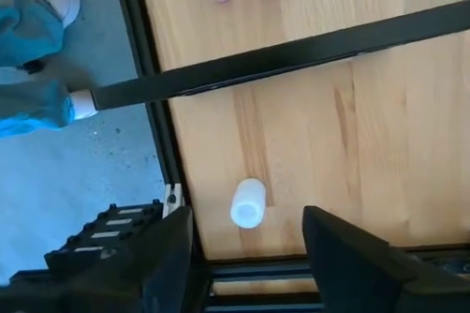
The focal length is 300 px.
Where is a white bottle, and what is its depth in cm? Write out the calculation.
Position in the image: (248, 203)
Edges: (231, 203), (265, 203)
Apparent size = 265 - 231 = 34 px
True size ≈ 3.4 cm
Distance = focal length · true size / apparent size = 300 · 3.4 / 34 = 30.0 cm
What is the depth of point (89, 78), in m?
1.218
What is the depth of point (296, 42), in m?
0.133
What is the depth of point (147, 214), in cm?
54.3
